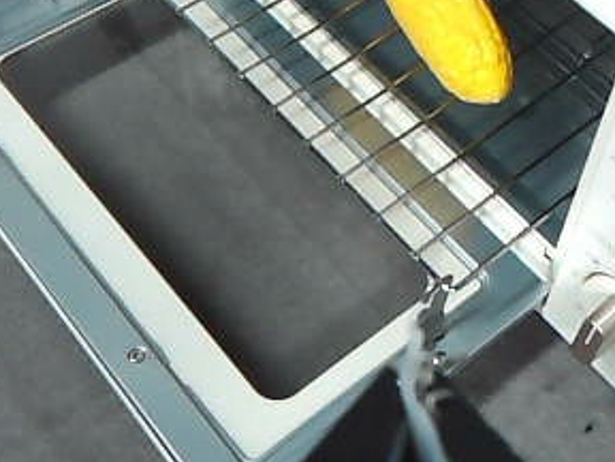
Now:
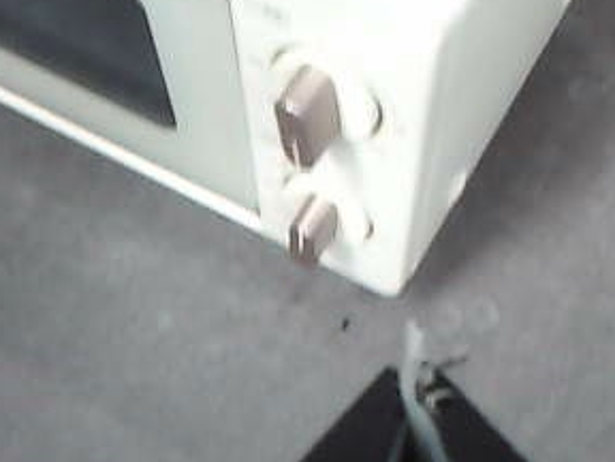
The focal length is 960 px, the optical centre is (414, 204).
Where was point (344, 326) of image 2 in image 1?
[587, 429]
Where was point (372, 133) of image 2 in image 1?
out of view
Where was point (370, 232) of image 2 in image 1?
out of view
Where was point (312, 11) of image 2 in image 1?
out of view
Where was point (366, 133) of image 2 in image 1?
out of view
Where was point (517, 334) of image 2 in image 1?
out of view
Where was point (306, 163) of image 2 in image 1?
out of view
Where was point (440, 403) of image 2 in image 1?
on the gripper
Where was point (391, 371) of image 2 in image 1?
on the gripper
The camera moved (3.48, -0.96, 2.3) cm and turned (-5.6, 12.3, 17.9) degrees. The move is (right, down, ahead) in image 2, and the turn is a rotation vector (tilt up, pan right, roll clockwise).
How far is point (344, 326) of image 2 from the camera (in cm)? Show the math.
In image 1: (587, 429)
Lens distortion: small
Corrected for the turn = (587, 429) rotated by (5.6, -12.3, -17.9) degrees = (425, 299)
Disparity in x = 425 - 344 = 81 px
Pixels from centre = 425 - 414 = 11 px
Depth = (focal length * move right - pixels from centre * move ahead) / disparity = (960 * 3.48 - 11 * 2.3) / 81 = (3340.8 - 25.3) / 81 = 3315.5 / 81 = 40.9 cm
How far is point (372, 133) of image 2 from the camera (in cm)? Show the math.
In image 1: out of view, so can't triangulate
Depth: about 28.7 cm
